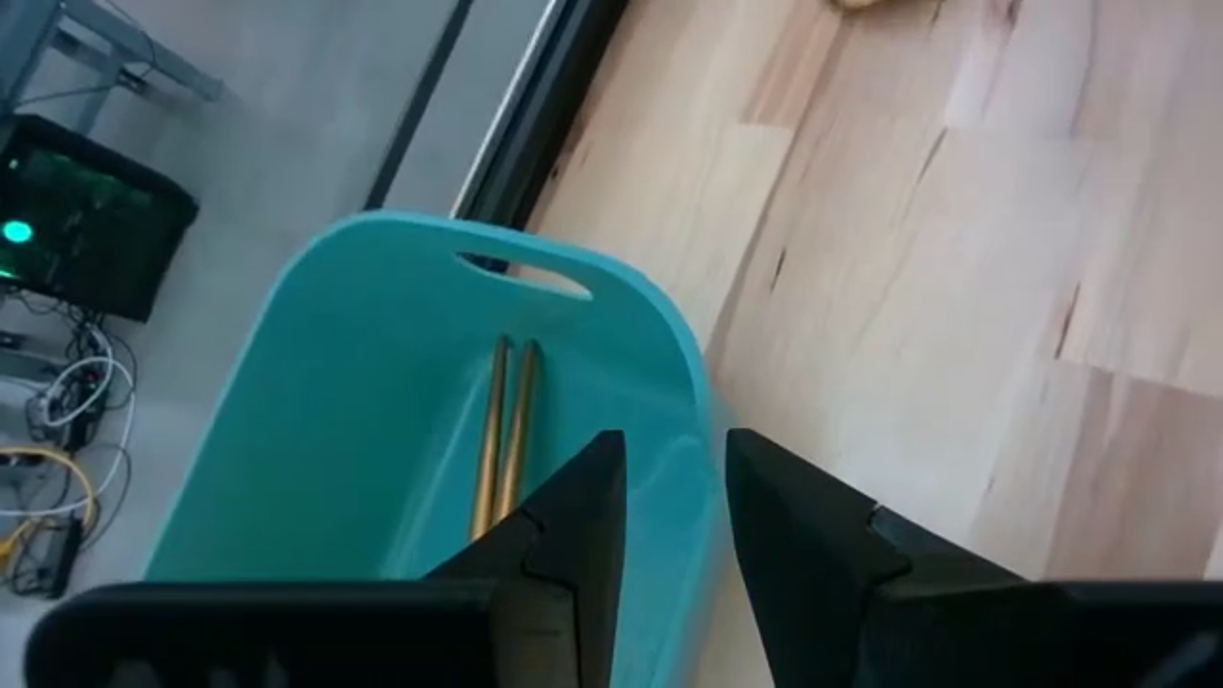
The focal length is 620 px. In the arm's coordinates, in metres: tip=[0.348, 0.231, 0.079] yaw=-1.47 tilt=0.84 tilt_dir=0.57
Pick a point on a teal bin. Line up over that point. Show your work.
Teal bin: pixel (346, 421)
Where the gripper would land: (782, 510)
Offset right in the image ≈ -0.134 m
Offset up in the image ≈ 0.033 m
Image right, in the arm's axes = (cos(yaw), sin(yaw)) = (cos(-1.47), sin(-1.47)) = (0.101, -0.995)
Image up, in the arm's axes = (-sin(yaw), cos(yaw)) = (0.995, 0.101)
Move = offset right · image right + offset up · image up = -0.134 · (0.101, -0.995) + 0.033 · (0.995, 0.101) = (0.019, 0.137) m
Goal = tip + move = (0.348, 0.231) + (0.019, 0.137) = (0.367, 0.368) m
Distance to move = √(0.019² + 0.137²) = 0.138 m
Lined up already (within 0.02 m)? 0.138 ≥ 0.02, so no
